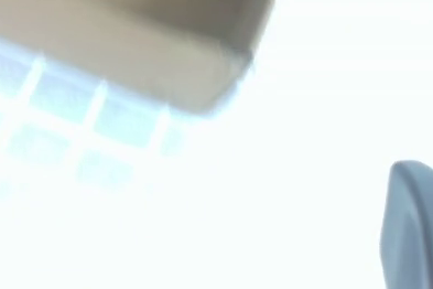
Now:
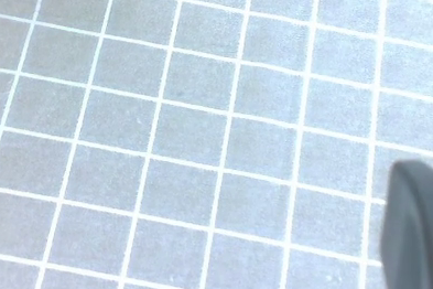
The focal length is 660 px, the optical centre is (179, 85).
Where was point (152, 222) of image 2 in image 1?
out of view
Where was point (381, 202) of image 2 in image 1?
out of view
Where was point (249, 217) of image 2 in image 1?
out of view
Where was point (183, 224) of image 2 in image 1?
out of view
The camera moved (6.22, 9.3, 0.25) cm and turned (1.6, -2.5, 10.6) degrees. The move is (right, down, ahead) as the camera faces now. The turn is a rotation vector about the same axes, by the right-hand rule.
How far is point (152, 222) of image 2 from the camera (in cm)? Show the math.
Match in image 1: out of view, so can't triangulate
Depth by eye ≈ 41.5 cm
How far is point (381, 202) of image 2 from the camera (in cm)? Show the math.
Match in image 1: out of view, so can't triangulate
Depth by eye ≈ 42.9 cm
